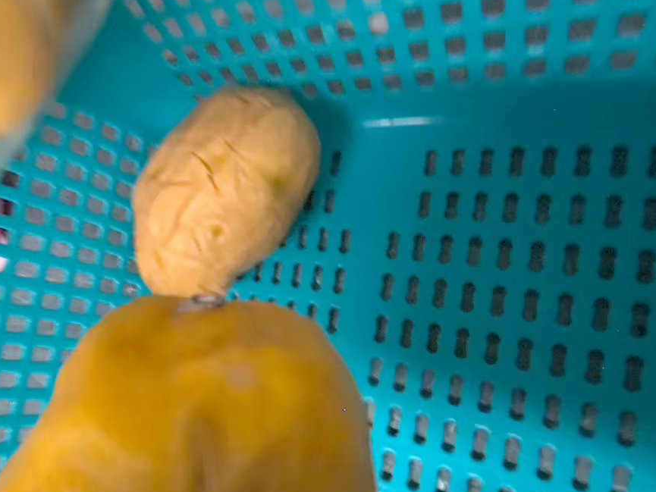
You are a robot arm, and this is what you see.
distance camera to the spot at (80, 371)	2.8 inches
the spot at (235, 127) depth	7.2 inches
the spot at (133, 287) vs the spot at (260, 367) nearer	The spot at (260, 367)
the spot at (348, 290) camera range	8.2 inches
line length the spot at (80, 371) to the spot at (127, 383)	0.4 inches
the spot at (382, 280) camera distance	8.1 inches
